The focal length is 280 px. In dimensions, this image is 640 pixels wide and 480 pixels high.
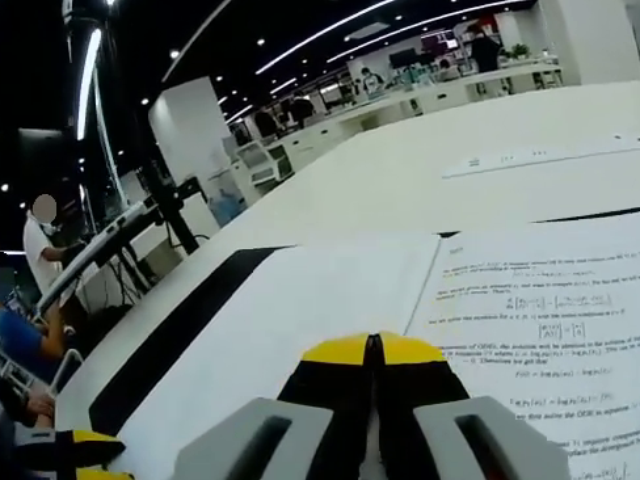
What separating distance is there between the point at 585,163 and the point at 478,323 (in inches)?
8.79

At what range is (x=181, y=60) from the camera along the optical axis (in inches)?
131.43

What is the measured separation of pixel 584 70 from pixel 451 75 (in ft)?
7.052

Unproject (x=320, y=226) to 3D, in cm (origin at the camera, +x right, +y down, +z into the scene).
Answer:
(0.1, -1.6, 32.9)

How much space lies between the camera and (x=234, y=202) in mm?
3851

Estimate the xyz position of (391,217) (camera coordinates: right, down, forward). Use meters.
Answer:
(0.070, -0.022, 0.266)

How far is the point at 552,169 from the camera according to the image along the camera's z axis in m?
0.192

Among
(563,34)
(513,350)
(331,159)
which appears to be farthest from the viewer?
(563,34)

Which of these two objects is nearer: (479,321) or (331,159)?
(479,321)

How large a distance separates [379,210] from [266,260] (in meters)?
0.135

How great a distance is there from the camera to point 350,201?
1.174 ft

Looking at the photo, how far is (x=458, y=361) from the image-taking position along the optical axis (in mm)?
98

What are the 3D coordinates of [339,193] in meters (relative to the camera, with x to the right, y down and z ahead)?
(0.028, -0.070, 0.412)

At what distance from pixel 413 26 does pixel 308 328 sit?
21.857 feet

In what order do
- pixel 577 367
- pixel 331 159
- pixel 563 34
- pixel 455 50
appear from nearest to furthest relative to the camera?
pixel 577 367 < pixel 331 159 < pixel 563 34 < pixel 455 50

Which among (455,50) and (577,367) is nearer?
(577,367)

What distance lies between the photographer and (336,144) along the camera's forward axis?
2.468 meters

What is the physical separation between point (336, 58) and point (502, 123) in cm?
603.8

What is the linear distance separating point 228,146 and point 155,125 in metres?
1.928

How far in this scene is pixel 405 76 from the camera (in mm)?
4387

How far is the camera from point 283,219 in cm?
41.6

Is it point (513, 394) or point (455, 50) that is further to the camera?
point (455, 50)

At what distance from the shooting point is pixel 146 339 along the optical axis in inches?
10.79
